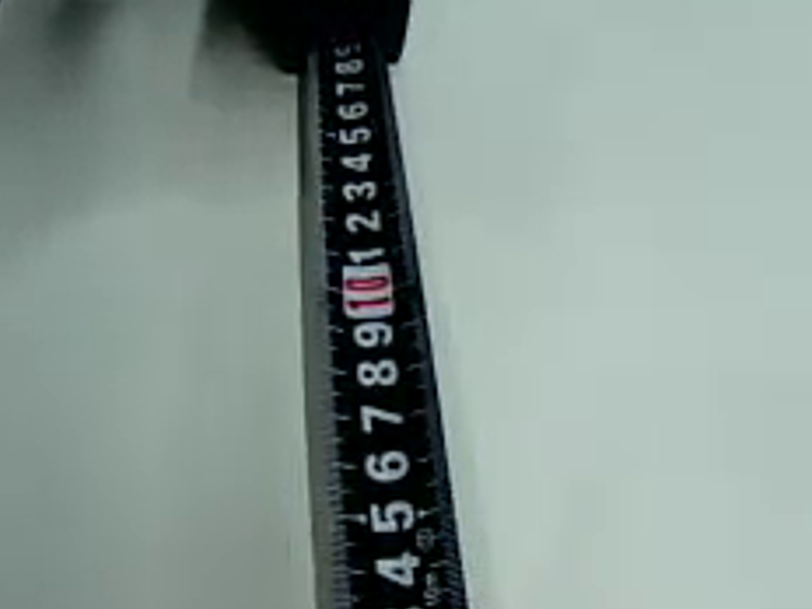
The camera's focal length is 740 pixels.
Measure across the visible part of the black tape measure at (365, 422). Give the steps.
True span ≈ 2.6 cm
Opposite edges: (311, 430), (440, 412)
Span in the image = √((440 − 311)² + (430 − 412)²) = 130 px
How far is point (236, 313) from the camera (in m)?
0.170
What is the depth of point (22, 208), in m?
0.191
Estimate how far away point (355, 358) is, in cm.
14.6
